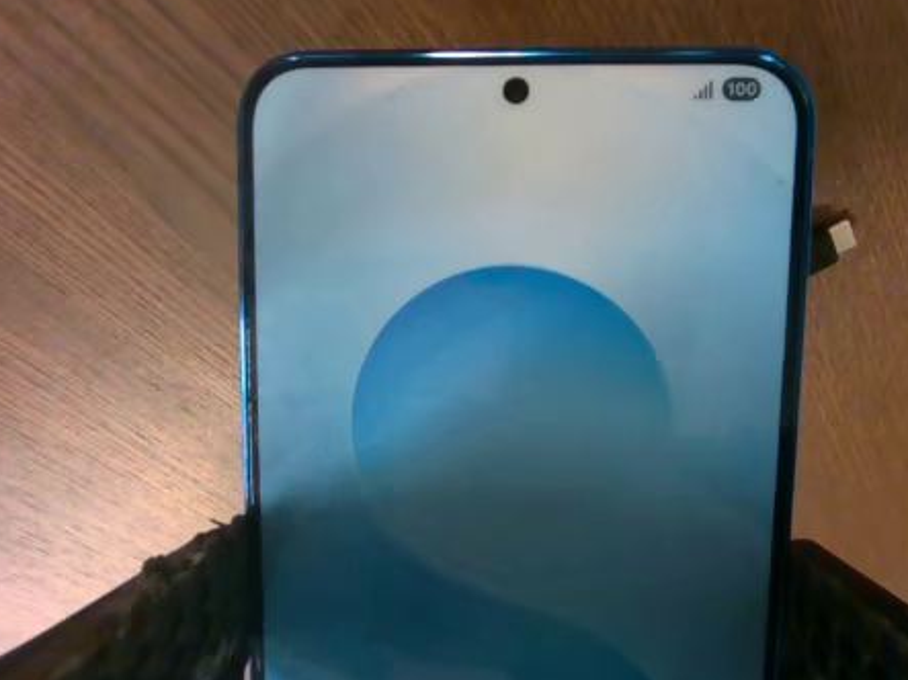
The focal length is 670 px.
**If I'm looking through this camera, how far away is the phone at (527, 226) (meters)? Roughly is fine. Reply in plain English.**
The phone sits about 0.08 meters away.

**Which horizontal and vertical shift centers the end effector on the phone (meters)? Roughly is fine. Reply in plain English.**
0.00 meters to the right and 0.05 meters up in the gripper frame.

